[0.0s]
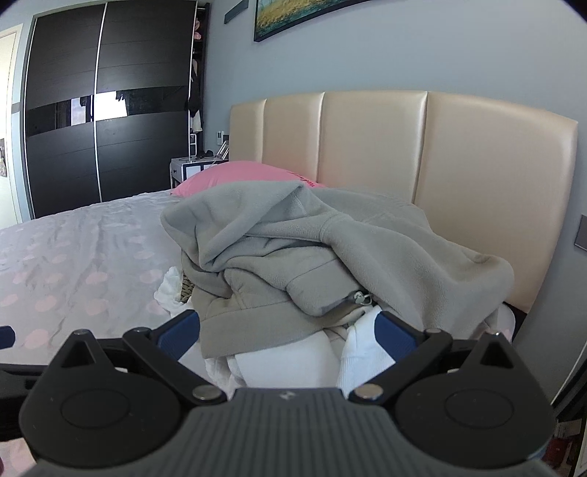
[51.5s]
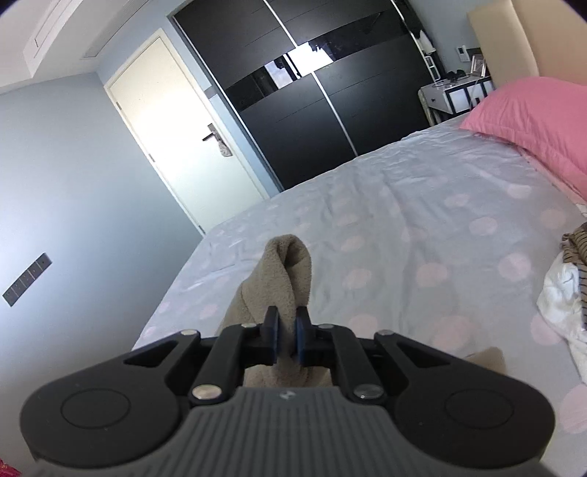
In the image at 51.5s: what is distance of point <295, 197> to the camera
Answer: 128.8 centimetres
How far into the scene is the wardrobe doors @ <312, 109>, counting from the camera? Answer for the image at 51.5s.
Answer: 204.3 centimetres
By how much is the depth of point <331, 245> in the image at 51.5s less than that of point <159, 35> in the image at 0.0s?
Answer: 96.0 centimetres
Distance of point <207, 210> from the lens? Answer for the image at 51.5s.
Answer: 264.5 centimetres
